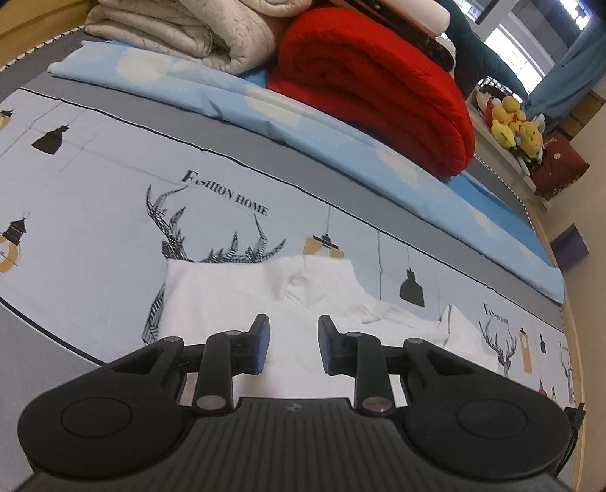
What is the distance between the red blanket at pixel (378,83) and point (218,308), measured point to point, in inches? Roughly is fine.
around 21in
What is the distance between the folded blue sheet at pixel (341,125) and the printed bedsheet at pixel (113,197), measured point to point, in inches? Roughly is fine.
around 18in
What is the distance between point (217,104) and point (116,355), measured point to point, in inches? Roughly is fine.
around 16in
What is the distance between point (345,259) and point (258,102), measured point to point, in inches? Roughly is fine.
around 13in
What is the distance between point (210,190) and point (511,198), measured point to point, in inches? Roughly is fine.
around 53in
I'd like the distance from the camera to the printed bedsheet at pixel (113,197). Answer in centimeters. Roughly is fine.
around 29cm
